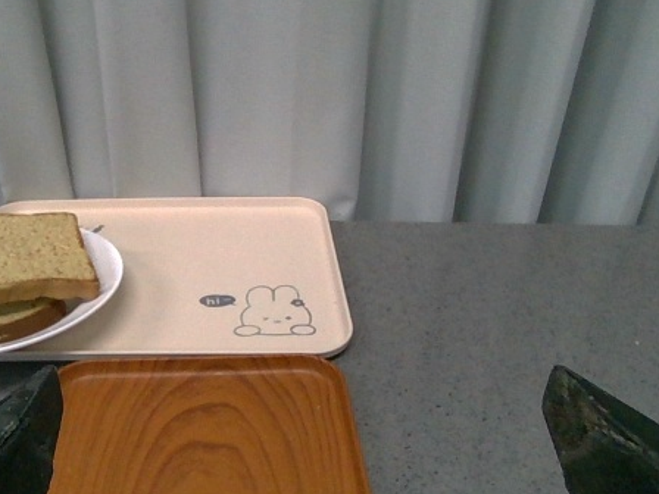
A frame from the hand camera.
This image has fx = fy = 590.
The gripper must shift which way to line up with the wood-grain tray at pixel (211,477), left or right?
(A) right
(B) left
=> B
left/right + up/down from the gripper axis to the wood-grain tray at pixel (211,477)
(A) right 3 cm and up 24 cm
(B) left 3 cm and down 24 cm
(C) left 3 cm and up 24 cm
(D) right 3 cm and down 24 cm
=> B
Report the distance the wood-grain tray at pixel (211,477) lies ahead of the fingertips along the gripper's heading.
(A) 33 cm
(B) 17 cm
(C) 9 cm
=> B
